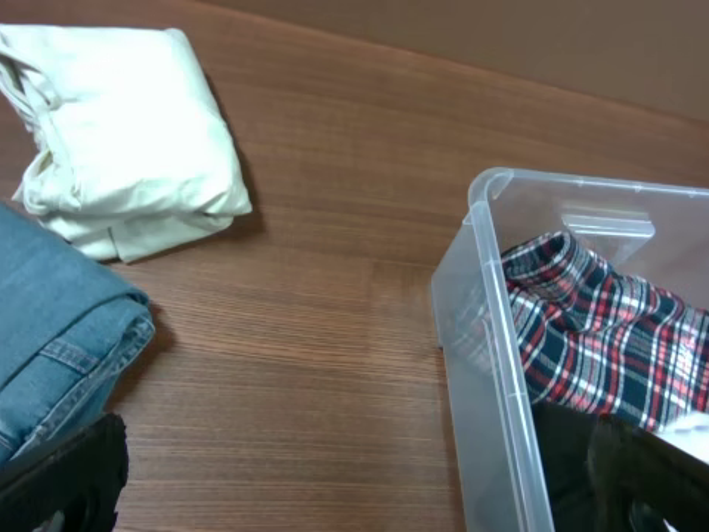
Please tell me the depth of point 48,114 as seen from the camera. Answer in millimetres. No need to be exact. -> 363 mm
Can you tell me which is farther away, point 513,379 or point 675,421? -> Point 675,421
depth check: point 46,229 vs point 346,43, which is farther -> Point 346,43
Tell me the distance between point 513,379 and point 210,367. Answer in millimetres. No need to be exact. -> 220 mm
